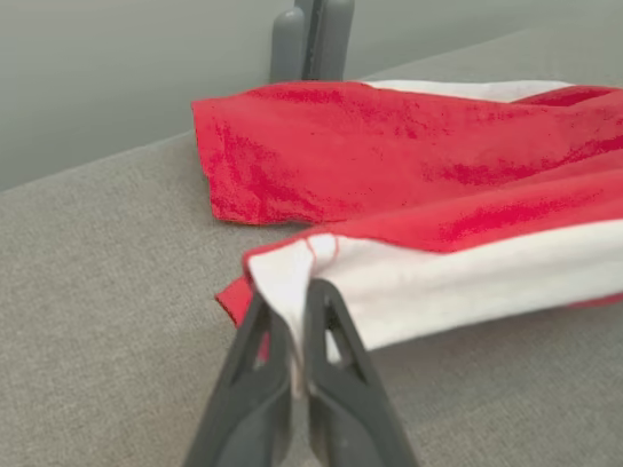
> What's the distance from my viewpoint to pixel (178, 173)?
(1) 13.7 inches (2) 3.6 inches (3) 1.9 inches (4) 7.0 inches
1
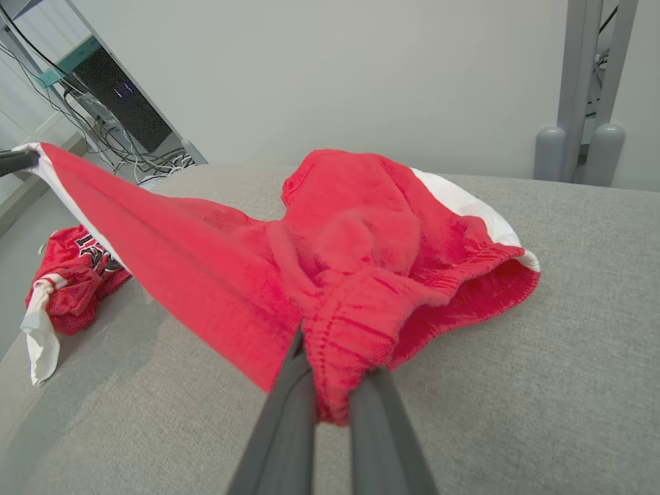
> What's the distance from my viewpoint to pixel (441, 95)?
(1) 21.8 inches (2) 42.9 inches (3) 84.5 inches (4) 11.0 inches
1
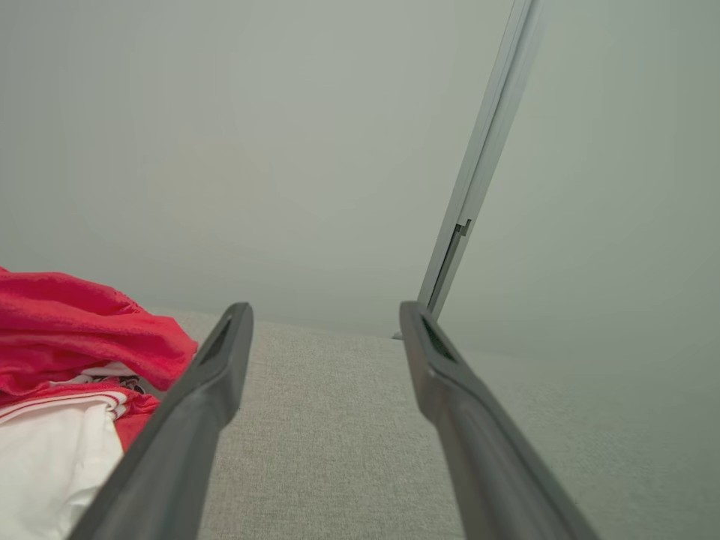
> What's the distance from my viewpoint to pixel (376, 513)?
(1) 14.9 inches (2) 9.4 inches
2
